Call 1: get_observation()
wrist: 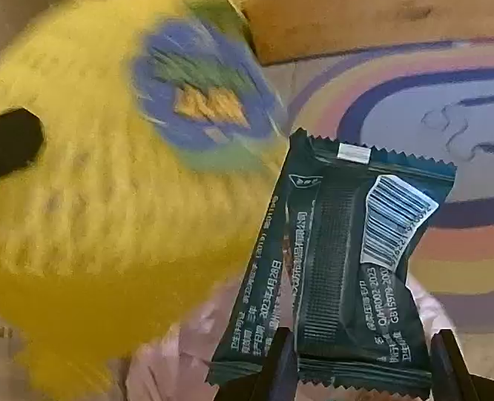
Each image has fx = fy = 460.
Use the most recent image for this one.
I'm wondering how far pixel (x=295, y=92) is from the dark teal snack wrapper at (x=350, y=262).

110.9 cm

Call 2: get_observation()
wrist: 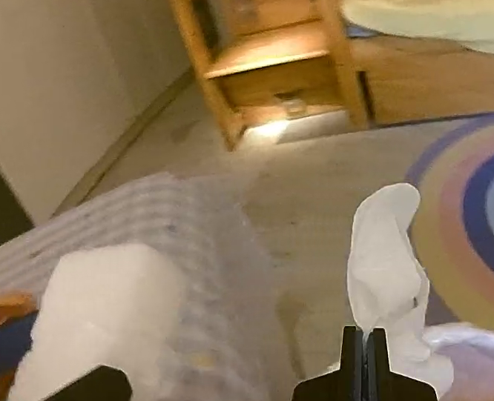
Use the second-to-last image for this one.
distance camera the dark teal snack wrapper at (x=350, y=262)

11.3 cm

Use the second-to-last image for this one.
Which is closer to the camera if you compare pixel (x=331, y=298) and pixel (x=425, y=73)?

Pixel (x=331, y=298)

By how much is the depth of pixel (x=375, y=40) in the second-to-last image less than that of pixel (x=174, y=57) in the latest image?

113.3 cm

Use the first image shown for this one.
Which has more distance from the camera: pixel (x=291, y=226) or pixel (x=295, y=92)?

Pixel (x=295, y=92)

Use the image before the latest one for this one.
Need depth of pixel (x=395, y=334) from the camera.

10.8 cm

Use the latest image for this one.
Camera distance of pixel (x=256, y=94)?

154.2 cm

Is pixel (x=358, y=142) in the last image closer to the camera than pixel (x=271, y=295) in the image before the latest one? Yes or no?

No

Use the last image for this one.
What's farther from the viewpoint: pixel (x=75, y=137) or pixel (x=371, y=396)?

Pixel (x=75, y=137)

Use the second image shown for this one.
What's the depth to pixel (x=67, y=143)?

166.2 cm

